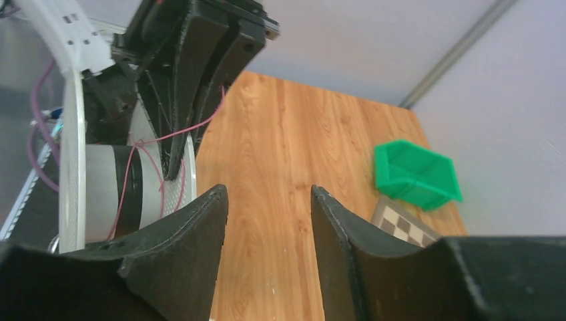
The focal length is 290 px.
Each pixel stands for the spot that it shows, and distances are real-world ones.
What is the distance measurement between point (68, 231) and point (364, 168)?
613 mm

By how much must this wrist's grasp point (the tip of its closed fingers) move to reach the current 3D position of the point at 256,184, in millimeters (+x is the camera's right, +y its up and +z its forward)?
(-39, -32, 405)

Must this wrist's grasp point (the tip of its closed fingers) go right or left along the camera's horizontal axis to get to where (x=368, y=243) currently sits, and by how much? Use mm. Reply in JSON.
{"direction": "right", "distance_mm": 29}

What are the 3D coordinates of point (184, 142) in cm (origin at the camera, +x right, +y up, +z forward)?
(-6.6, 1.1, 19.8)

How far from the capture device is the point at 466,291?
1.19 inches

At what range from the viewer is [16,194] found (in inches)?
15.92

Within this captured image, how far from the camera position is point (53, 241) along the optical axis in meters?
0.386

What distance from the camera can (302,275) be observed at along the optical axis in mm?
485

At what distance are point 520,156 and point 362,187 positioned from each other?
1.080ft

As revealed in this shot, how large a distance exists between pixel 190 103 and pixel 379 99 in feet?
2.668

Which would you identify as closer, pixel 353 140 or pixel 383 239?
pixel 383 239

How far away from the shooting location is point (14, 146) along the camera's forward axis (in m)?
0.438

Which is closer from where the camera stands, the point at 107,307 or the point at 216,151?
the point at 107,307

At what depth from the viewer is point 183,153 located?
7.92 inches

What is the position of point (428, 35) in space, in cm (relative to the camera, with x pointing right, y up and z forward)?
(38.0, 31.4, 72.6)

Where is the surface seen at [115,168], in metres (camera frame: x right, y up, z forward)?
(-0.124, -0.007, 0.213)

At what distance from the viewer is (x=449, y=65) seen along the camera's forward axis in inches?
30.73

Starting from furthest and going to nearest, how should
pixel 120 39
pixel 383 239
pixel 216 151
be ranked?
pixel 216 151 > pixel 120 39 > pixel 383 239

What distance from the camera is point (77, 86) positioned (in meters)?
0.177

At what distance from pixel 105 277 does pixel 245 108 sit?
2.064 feet

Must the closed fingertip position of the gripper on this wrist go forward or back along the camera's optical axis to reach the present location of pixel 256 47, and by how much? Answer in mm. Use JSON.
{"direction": "forward", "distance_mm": 27}

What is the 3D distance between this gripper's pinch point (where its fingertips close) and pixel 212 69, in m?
0.089

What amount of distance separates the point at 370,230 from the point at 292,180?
0.503 meters

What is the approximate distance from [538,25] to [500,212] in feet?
1.315

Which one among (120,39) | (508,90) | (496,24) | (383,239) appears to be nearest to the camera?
(383,239)

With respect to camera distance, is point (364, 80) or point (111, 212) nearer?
point (111, 212)

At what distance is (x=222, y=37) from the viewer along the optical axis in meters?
0.170
